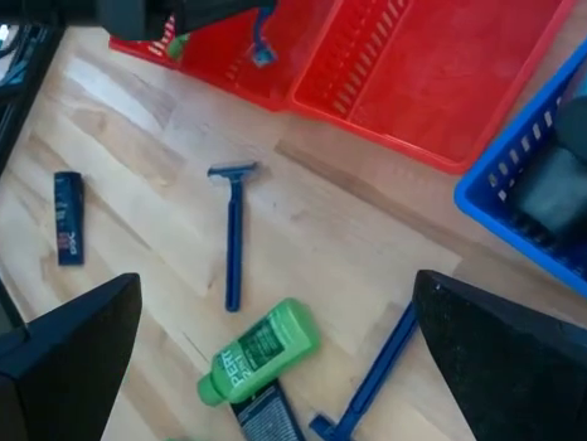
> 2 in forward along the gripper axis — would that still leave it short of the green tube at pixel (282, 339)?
Yes
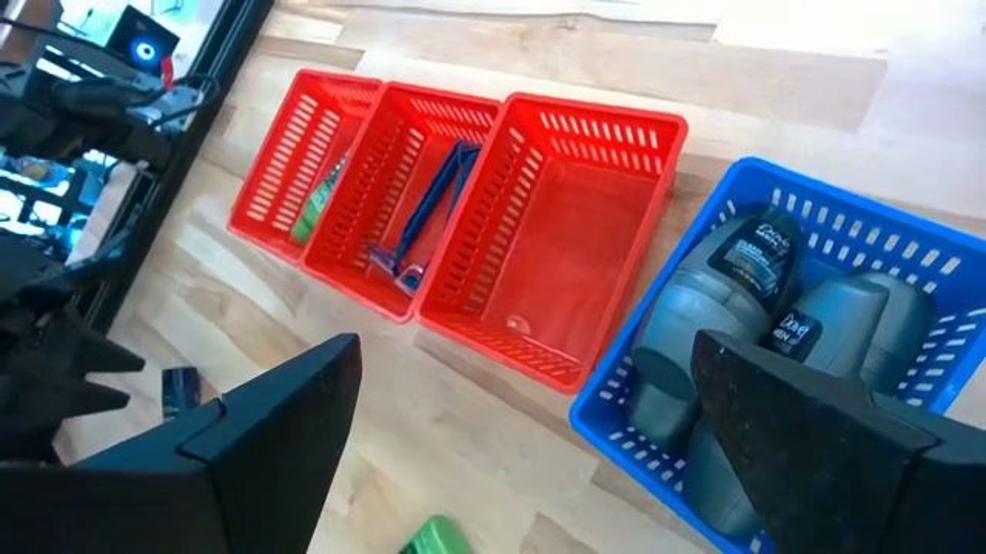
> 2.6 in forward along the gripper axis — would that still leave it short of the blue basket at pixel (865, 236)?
Yes
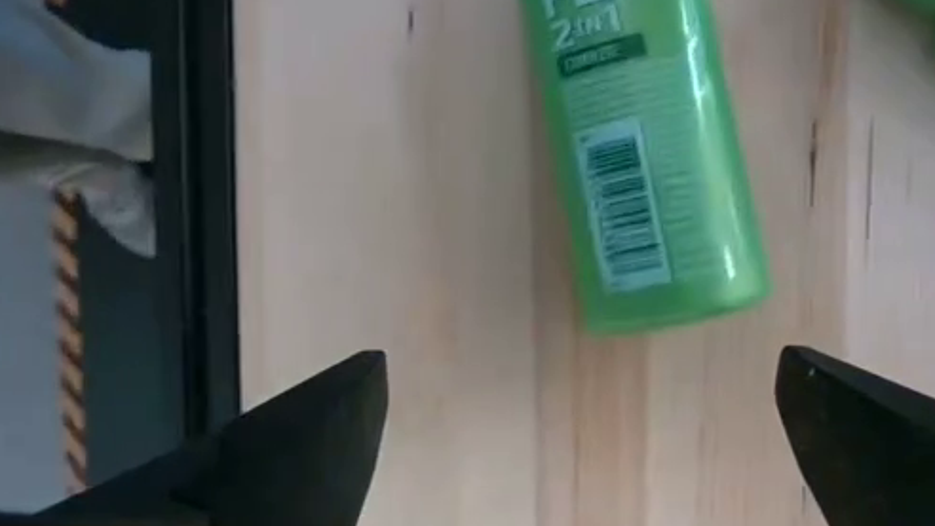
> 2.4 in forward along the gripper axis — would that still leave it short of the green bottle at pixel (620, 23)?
No
